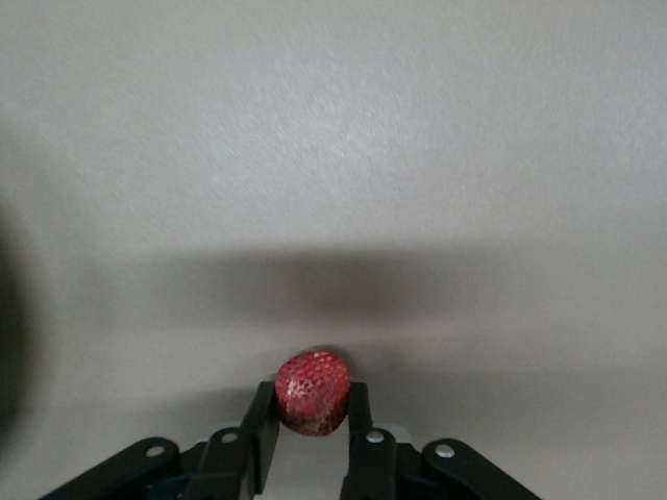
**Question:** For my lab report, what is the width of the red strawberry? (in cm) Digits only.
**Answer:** 2.6

